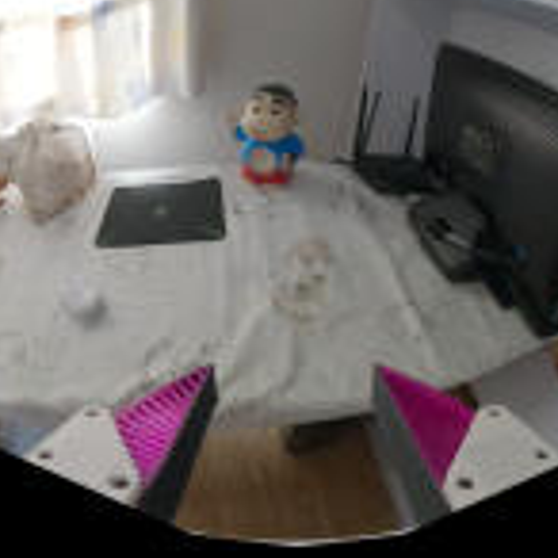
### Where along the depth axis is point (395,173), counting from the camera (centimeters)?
76.9 cm.

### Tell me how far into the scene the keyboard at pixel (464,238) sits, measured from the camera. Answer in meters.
0.539 m.

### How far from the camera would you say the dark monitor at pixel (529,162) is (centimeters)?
37.3 cm.

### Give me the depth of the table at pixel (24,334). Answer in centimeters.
39.4 cm.

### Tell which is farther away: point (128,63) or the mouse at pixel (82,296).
Point (128,63).

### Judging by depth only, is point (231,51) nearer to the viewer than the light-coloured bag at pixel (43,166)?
No.

